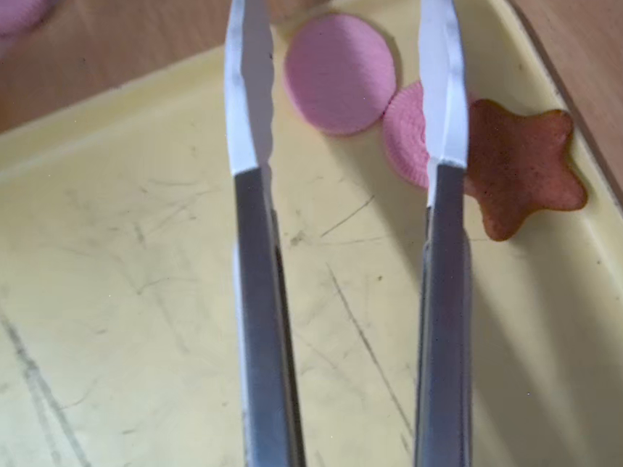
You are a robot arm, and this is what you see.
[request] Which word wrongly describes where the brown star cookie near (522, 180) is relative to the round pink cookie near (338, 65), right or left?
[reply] left
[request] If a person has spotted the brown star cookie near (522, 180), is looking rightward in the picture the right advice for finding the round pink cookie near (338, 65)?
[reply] no
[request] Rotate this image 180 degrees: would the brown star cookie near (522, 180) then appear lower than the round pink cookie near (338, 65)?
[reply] no
